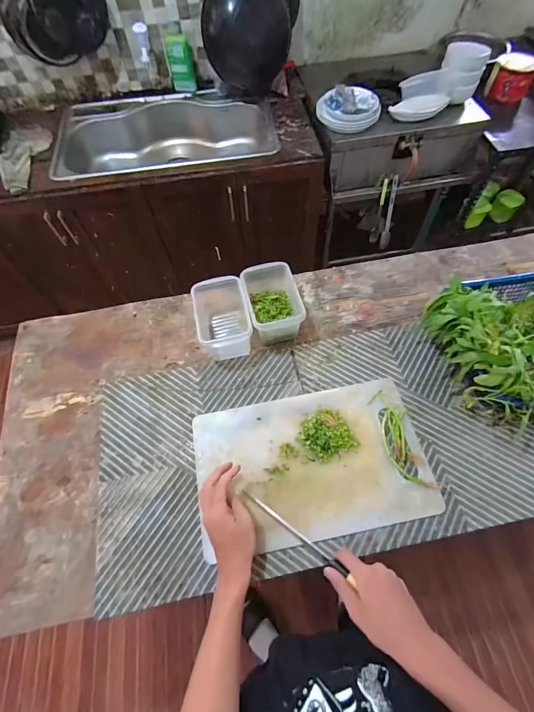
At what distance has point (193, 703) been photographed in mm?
384

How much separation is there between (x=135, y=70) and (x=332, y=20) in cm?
81.3

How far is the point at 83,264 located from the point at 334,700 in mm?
1584

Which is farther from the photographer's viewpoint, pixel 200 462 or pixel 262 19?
pixel 262 19

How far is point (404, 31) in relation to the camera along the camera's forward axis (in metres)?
1.417

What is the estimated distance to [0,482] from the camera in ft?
2.070

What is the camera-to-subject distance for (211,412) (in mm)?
674

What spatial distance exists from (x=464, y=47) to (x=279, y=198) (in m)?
0.759

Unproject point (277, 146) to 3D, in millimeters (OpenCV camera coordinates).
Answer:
(38, -767, 1264)

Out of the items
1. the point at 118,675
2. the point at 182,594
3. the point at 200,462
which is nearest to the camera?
the point at 182,594

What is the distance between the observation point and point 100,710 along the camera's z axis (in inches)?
45.62

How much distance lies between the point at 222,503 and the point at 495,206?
1.661m

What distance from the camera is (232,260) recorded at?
1528mm

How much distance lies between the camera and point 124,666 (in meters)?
1.204

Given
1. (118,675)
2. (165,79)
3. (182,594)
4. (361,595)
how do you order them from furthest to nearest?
(165,79)
(118,675)
(182,594)
(361,595)

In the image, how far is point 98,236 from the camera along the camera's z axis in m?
1.376

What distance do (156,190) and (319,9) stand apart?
969mm

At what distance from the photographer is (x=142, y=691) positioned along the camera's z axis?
117.0cm

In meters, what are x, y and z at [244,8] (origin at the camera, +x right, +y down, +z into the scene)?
(-0.077, -1.202, 1.196)

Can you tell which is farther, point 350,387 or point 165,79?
point 165,79

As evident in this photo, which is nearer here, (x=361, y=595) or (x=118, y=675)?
(x=361, y=595)

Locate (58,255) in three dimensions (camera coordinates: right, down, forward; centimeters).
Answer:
(-85.1, -40.9, 141.4)

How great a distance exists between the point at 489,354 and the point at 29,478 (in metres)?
0.827
